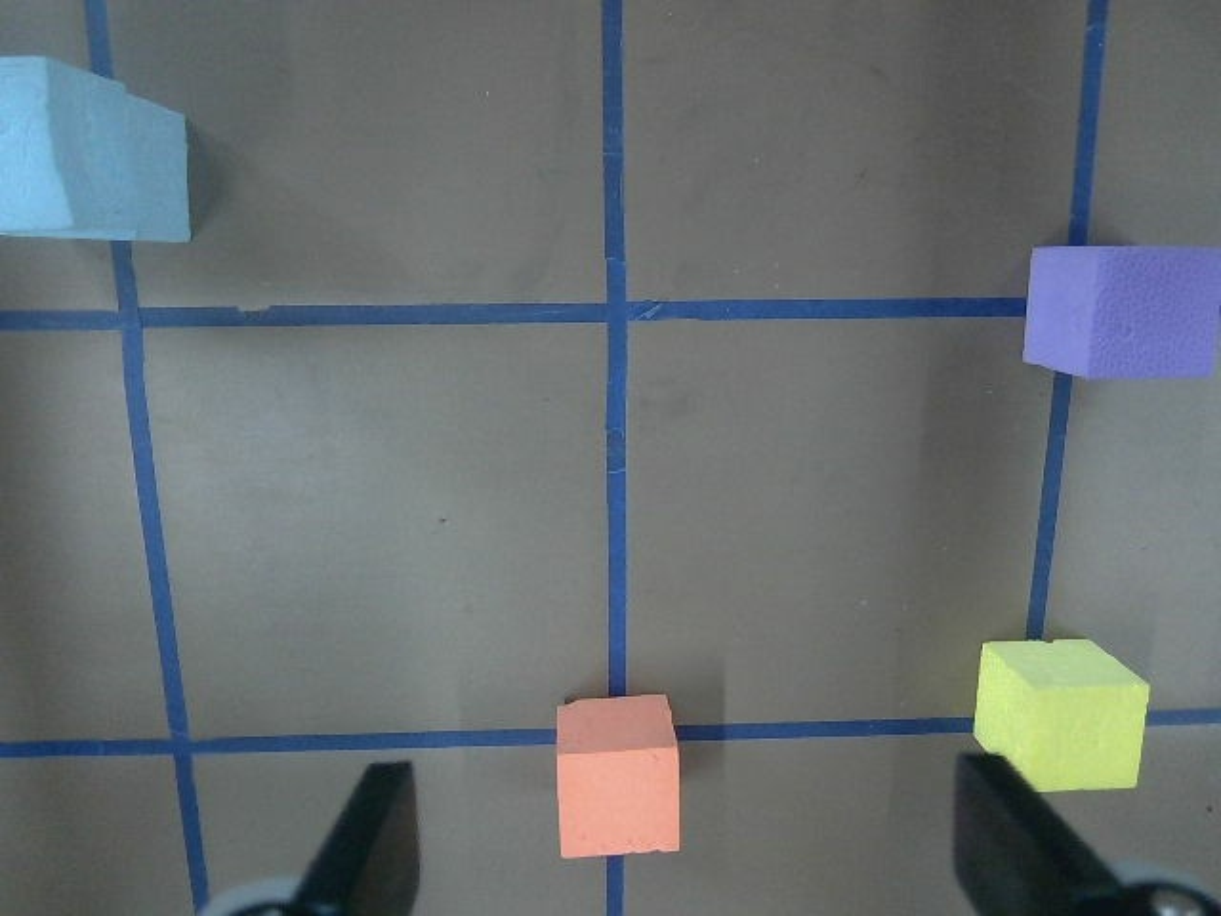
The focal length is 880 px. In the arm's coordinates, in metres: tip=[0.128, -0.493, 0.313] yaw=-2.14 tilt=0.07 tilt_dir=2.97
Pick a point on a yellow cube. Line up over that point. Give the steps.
Yellow cube: at (1061, 707)
Spot straight below the gripper: (621, 473)
Offset right in the image ≈ 0.218 m
Offset up in the image ≈ -0.116 m
Image right, in the arm's axes = (cos(yaw), sin(yaw)) = (cos(-2.14), sin(-2.14)) = (-0.539, -0.842)
Image up, in the arm's axes = (-sin(yaw), cos(yaw)) = (0.842, -0.539)
Move = offset right * image right + offset up * image up = 0.218 * (-0.539, -0.842) + (-0.116) * (0.842, -0.539) = (-0.215, -0.121) m
Target = tip + move = (0.128, -0.493) + (-0.215, -0.121) = (-0.087, -0.614) m
Length of the move = sqrt((-0.215)^2 + (-0.121)^2) = 0.247 m
Lined up before moving (within 0.02 m)? 0.247 >= 0.02, so no
